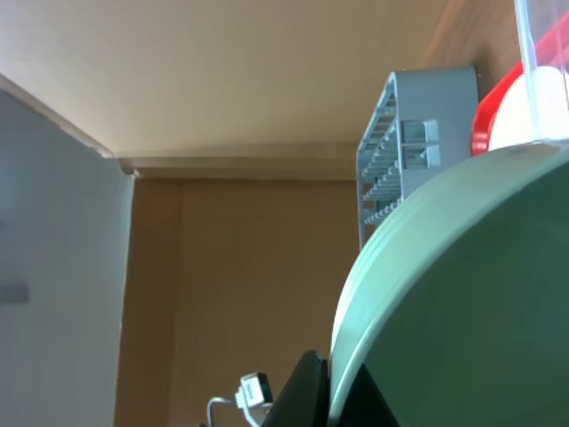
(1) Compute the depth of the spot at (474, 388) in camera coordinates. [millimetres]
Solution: about 125 mm
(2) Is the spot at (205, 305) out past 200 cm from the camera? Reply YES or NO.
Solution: NO
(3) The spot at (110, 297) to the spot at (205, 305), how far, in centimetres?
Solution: about 185.5 cm
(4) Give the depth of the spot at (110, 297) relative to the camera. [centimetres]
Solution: about 279.5 cm
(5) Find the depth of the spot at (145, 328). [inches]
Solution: about 45.5 in
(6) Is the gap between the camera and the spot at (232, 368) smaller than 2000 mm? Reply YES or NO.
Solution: YES
